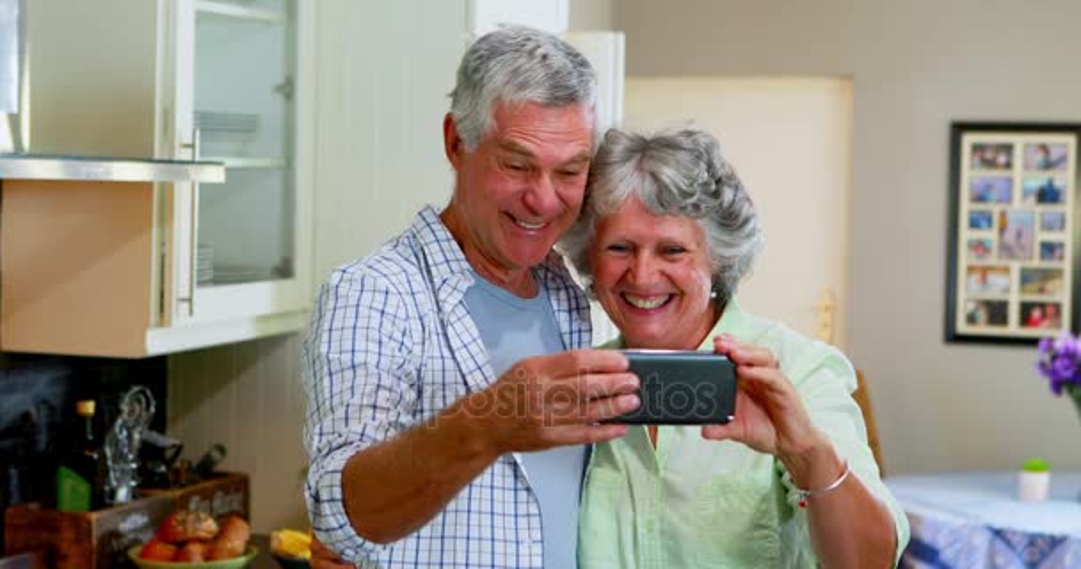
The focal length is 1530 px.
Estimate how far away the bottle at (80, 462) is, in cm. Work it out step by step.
Edge pixels: (78, 400), (78, 512)
True size ~ 21.0 cm
Size in the image = 512 - 400 = 112 px
Depth = focal length * true size / size in the image = 1530 * 21.0 / 112 = 286.9 cm
